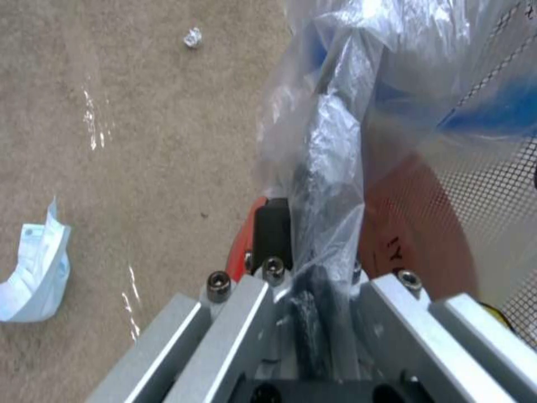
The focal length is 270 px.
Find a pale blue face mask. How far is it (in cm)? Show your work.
Pixel: (34, 269)
Opposite edges: (17, 256), (68, 276)
Span in the image = √((68 - 17)² + (276 - 256)²) = 55 px
Real span ≈ 6.9 cm
Depth = focal length × real span / span in the image = 270 × 6.9 / 55 = 33.9 cm
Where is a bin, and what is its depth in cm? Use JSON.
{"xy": [512, 170], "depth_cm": 17.9}
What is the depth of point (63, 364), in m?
0.347
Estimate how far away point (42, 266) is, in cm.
32.5
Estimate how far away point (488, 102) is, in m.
0.171
